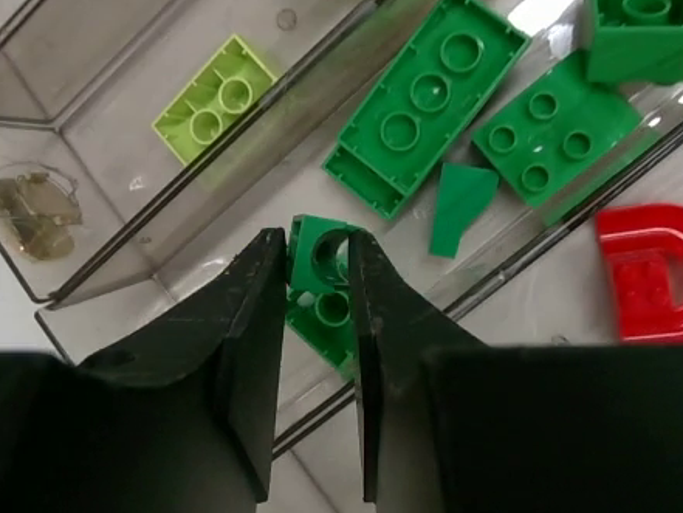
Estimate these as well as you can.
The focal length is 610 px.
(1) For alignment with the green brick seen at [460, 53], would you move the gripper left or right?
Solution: Right
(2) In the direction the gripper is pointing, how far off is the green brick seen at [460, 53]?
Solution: 7.6 centimeters
